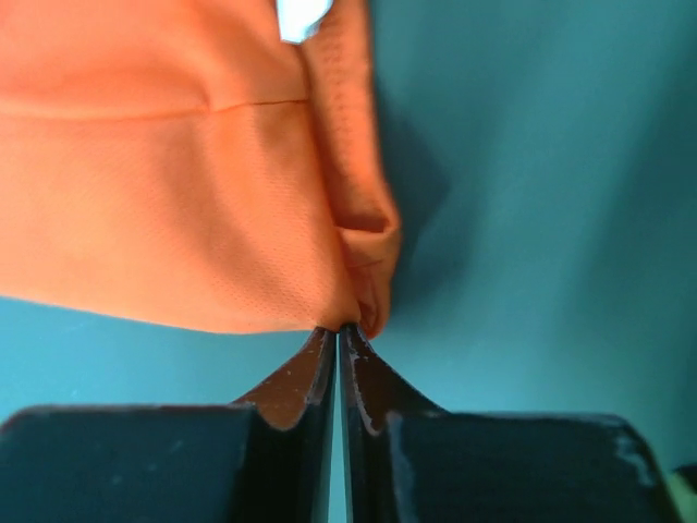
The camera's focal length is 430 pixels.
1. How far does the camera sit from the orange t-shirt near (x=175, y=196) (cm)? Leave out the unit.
13.3
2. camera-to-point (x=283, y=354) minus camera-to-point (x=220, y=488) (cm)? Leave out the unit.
14.9
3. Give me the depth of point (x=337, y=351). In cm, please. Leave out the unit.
11.4
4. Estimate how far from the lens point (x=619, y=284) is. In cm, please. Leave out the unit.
13.2
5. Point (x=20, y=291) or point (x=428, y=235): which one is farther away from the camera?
point (x=20, y=291)
